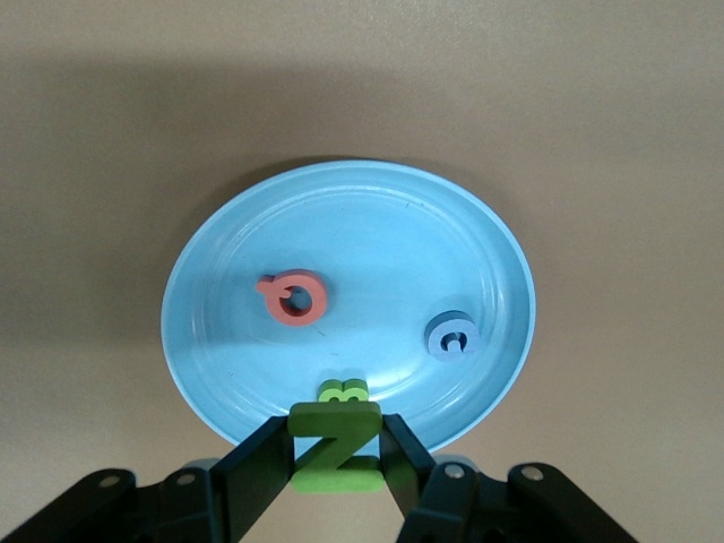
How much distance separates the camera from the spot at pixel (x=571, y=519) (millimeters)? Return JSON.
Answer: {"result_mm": 91}
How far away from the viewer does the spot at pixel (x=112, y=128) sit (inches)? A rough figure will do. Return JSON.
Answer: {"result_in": 8}
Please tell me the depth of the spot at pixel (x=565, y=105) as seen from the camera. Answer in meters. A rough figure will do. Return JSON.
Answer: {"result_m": 0.21}
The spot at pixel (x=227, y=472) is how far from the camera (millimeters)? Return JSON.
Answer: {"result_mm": 113}
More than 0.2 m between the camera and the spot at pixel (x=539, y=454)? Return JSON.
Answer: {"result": true}
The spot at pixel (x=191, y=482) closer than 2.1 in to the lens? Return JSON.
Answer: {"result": false}
